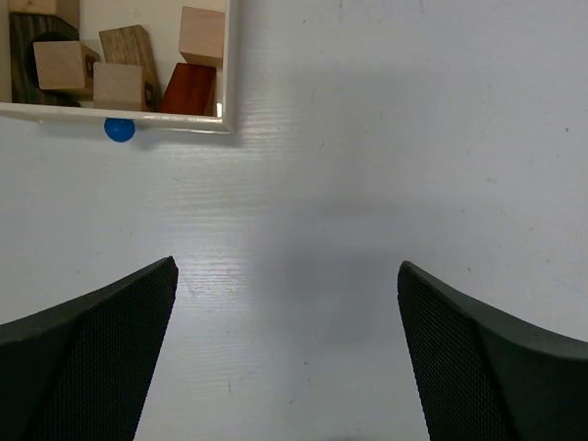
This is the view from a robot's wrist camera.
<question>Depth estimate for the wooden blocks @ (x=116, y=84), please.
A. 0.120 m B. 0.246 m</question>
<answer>B.</answer>
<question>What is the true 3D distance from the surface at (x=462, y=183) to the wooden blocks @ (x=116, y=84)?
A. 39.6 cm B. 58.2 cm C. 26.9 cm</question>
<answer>C.</answer>
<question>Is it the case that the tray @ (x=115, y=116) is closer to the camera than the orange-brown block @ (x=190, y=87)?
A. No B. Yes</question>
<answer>B.</answer>
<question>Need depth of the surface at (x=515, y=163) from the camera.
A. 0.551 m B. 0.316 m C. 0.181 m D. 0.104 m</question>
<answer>B.</answer>
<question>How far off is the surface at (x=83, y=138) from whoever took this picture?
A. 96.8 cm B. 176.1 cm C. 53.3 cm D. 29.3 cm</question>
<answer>D.</answer>
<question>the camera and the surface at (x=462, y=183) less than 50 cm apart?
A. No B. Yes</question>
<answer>B.</answer>
